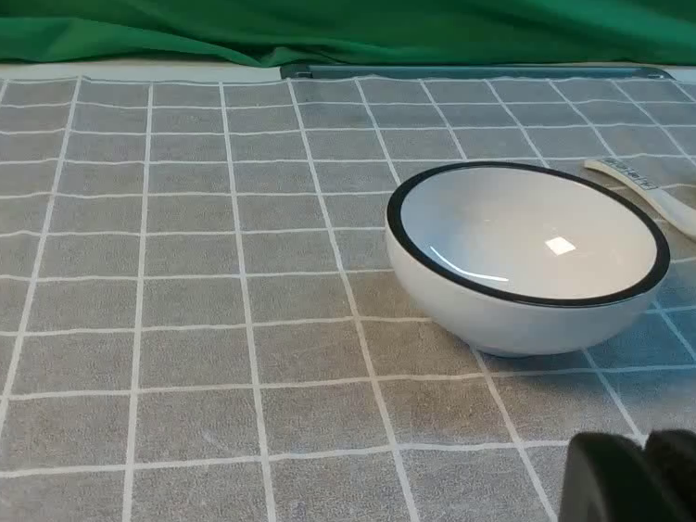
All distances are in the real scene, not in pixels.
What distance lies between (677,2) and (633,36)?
42 mm

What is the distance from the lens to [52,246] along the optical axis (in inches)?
16.16

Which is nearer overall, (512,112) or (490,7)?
(512,112)

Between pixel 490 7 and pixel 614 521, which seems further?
pixel 490 7

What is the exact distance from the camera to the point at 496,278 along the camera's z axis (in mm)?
379

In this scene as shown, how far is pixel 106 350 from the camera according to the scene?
1.142 feet

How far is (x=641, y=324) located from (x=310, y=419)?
16.6 cm

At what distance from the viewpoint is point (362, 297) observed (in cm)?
39.2

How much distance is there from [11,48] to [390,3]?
0.277 metres

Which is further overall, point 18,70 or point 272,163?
point 18,70

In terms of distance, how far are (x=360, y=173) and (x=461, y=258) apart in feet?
0.427

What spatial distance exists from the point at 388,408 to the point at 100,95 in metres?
0.344

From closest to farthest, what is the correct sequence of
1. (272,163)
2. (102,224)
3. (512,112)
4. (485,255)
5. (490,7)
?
(485,255) < (102,224) < (272,163) < (512,112) < (490,7)

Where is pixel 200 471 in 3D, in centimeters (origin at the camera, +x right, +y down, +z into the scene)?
(-5.3, 7.6, 29.7)

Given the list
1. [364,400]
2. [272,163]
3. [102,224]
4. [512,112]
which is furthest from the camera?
[512,112]

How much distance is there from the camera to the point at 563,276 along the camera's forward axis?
0.374m

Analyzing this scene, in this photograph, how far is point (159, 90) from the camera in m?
0.578

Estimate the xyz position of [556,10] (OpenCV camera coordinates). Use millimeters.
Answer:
(155, -186, 639)

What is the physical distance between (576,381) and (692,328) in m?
0.075

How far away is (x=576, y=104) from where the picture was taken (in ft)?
1.973

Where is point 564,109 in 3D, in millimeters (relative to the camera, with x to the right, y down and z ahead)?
(149, -104, 591)

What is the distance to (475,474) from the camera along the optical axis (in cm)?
30.7

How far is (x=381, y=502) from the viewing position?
29.2 centimetres
